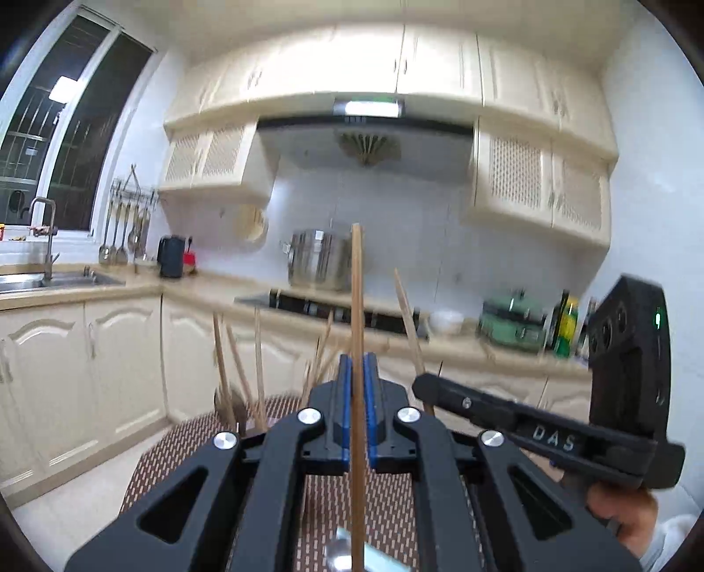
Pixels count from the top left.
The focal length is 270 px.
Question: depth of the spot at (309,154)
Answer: Estimated at 129 cm.

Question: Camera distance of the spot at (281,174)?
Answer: It's about 149 cm away.

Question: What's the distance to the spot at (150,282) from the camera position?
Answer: That's 104 cm.

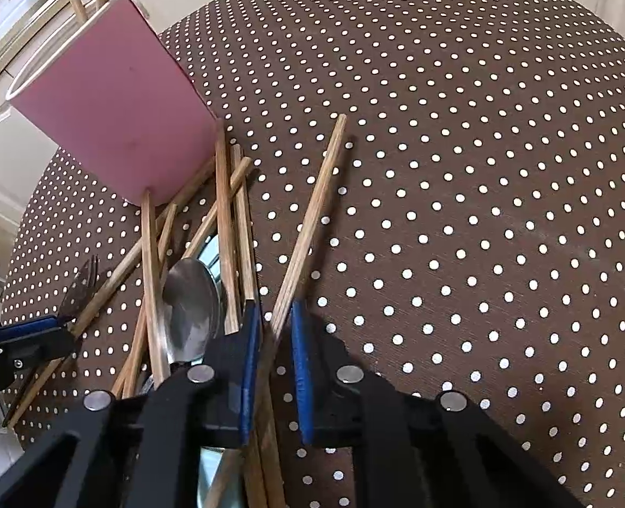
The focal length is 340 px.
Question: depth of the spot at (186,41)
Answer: Estimated at 26 cm.

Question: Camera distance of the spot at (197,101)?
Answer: It's about 15 cm away.

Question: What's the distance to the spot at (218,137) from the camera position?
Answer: That's 17 cm.

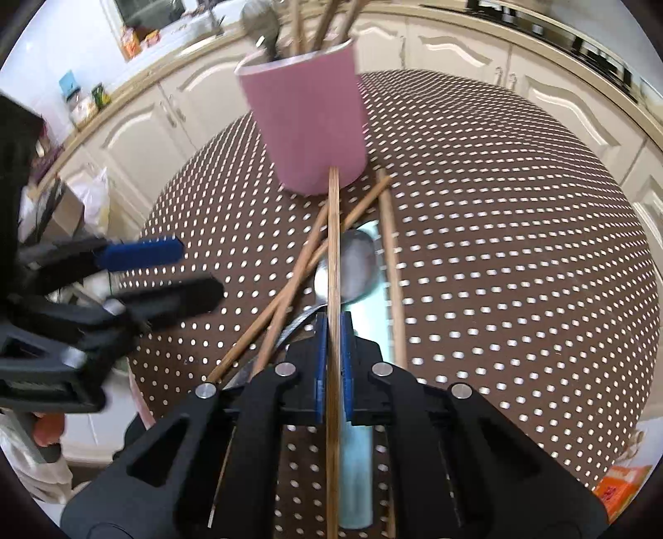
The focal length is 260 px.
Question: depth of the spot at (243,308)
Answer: Estimated at 16 cm.

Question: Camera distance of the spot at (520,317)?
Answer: It's about 12 cm away.

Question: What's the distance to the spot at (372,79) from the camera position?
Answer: That's 31 cm.

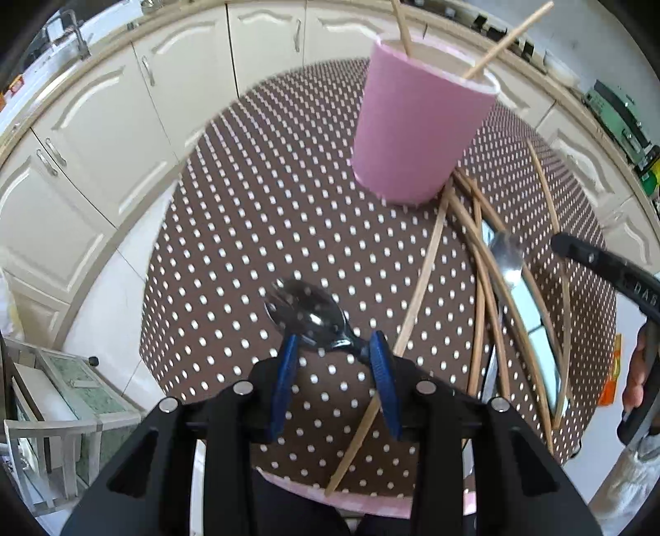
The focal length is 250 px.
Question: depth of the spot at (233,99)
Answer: Estimated at 99 cm.

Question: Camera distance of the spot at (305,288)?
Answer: It's about 15 cm away.

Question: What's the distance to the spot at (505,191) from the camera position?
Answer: That's 21 cm.

